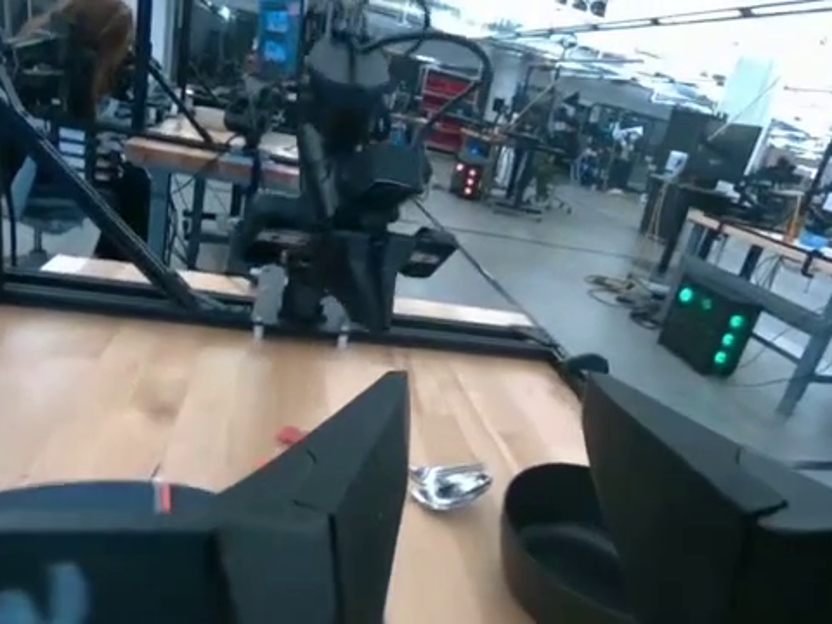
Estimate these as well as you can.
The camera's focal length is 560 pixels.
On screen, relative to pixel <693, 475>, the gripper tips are higher.
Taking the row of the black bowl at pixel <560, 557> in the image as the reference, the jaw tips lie above it.
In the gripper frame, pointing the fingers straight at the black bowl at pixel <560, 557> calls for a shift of 93mm right and 301mm down.
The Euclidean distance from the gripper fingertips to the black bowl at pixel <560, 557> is 410mm.
